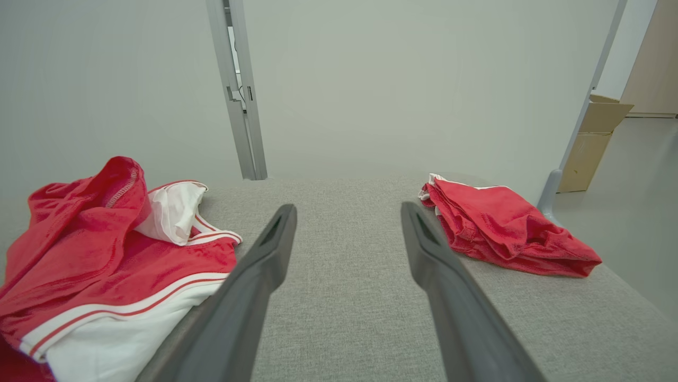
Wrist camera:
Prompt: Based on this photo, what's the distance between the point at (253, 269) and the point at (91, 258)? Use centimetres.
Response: 27.7 centimetres

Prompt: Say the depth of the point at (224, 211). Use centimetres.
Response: 37.6 centimetres

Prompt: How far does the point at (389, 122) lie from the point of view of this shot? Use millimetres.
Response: 745 millimetres

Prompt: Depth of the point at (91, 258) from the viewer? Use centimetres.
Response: 24.5 centimetres

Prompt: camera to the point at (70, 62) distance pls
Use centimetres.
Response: 61.8 centimetres

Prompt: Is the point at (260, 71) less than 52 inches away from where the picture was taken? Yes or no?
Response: yes

